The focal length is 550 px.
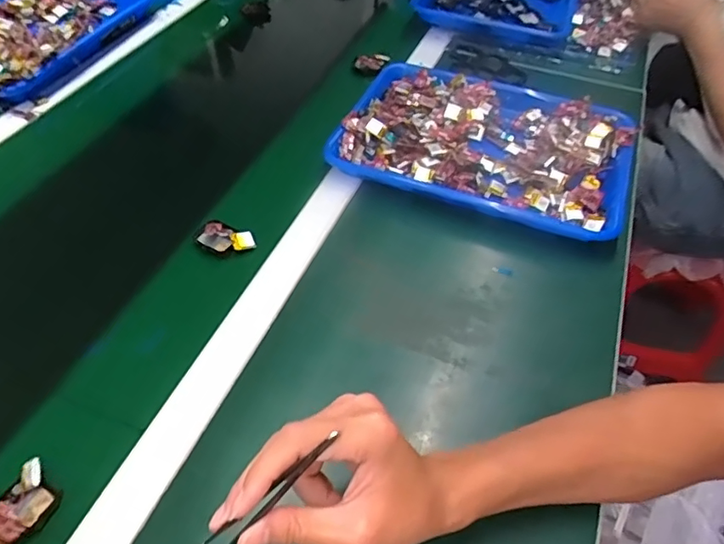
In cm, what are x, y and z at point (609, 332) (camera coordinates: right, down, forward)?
(21.7, 5.3, 48.1)

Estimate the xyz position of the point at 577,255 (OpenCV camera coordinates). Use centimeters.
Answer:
(21.8, -1.7, 55.4)

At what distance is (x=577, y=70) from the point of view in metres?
0.820

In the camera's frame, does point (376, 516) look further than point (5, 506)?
No

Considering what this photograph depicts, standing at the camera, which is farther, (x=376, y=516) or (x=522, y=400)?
(x=522, y=400)

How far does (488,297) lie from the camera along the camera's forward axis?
521mm

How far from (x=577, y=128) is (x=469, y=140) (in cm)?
13.6

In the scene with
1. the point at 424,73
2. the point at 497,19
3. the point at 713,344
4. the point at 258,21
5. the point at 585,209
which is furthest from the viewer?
the point at 713,344

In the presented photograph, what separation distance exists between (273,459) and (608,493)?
240 mm

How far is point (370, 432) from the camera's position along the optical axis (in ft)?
0.977

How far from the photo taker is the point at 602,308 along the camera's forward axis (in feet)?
1.625

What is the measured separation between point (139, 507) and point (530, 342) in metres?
0.337

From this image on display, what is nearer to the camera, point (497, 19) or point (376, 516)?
point (376, 516)

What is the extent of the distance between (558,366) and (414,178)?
10.30 inches

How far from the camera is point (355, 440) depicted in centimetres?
29.3

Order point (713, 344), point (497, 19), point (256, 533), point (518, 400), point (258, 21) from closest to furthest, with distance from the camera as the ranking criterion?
point (256, 533), point (518, 400), point (497, 19), point (258, 21), point (713, 344)

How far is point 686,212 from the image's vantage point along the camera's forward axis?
2.912ft

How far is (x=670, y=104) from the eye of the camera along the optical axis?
3.238 feet

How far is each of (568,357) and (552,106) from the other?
385 mm

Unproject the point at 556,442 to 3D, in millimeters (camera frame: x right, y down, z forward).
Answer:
(134, 118, 379)

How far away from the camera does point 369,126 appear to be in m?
0.638

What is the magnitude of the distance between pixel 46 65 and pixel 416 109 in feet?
1.641

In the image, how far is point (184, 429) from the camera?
425 mm
